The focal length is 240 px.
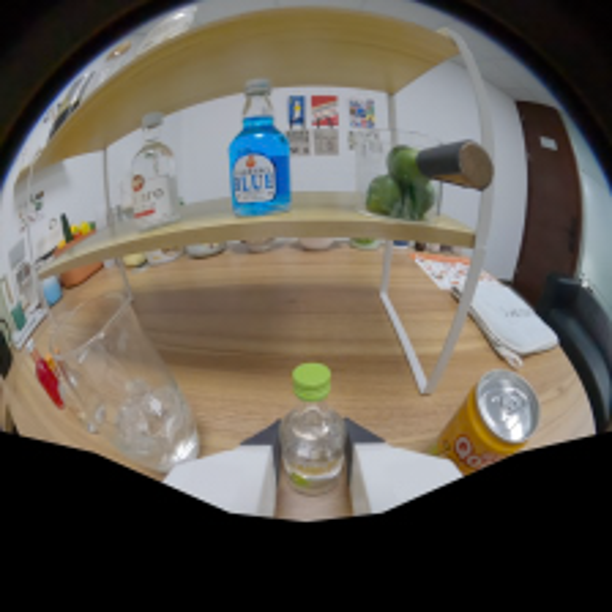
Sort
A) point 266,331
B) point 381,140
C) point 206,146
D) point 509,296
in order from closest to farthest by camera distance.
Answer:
point 381,140 < point 266,331 < point 509,296 < point 206,146

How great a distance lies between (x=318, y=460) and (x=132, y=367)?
0.10 m

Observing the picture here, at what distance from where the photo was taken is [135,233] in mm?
147

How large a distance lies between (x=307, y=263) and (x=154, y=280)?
350 mm

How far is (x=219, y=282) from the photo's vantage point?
1.399 feet

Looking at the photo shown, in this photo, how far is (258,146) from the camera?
0.11m

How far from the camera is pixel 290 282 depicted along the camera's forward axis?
416 millimetres

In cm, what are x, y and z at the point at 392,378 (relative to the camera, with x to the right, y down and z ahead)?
(8.8, 7.3, 22.6)

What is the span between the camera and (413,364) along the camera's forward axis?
0.23 meters

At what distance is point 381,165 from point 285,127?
6.204 feet

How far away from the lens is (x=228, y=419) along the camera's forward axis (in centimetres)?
18.9

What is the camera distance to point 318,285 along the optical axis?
404 mm

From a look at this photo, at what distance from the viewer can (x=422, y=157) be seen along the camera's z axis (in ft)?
0.29

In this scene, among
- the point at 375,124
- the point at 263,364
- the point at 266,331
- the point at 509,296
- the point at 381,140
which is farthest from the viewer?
the point at 375,124

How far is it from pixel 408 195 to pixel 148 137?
18.6 cm

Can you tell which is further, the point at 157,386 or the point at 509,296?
the point at 509,296

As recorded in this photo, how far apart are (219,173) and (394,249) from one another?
5.618ft

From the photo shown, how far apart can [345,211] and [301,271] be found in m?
0.31

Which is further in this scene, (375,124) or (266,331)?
(375,124)

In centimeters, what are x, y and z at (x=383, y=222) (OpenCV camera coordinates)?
(4.3, -4.7, 12.1)

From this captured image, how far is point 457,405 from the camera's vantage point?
186 millimetres

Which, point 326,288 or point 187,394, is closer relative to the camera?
point 187,394

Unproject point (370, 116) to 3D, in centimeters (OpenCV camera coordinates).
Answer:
(50.7, -152.1, 137.0)
